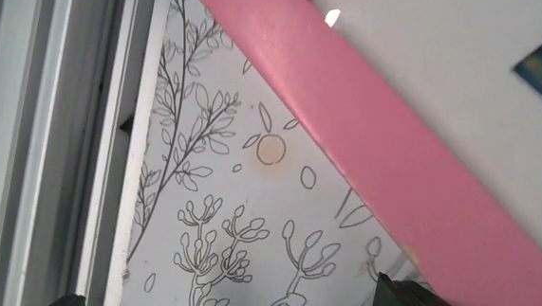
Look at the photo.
For my depth test, please say which of point (x=82, y=289) and point (x=440, y=115) is the farther object. Answer in JSON.
Answer:
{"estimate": "point (x=82, y=289)"}
For my depth test, please say which of point (x=414, y=286) and point (x=181, y=166) is the farther object. Answer in JSON.
Answer:
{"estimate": "point (x=181, y=166)"}
What is the distance between point (x=181, y=166) and point (x=414, y=286), measured point to point (inches)? A rough figure will do. Answer in JSON.
Answer:
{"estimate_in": 3}
How far into the scene is point (x=350, y=170), counting from the camera (inches)? A rough figure will do. Answer in JSON.
Answer:
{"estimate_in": 4}
Tell me if point (x=395, y=277) is nearer to the camera than 2 inches. Answer in JSON.
Answer:
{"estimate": false}
Could you tell me how far apart point (x=82, y=289) and point (x=395, y=277) really are (inches)? A rough figure will do. Answer in JSON.
Answer:
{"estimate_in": 4}
Find the distance between point (x=390, y=152) and the camera. [inches] A rough figure will do. Answer in JSON.
Answer:
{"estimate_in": 4}
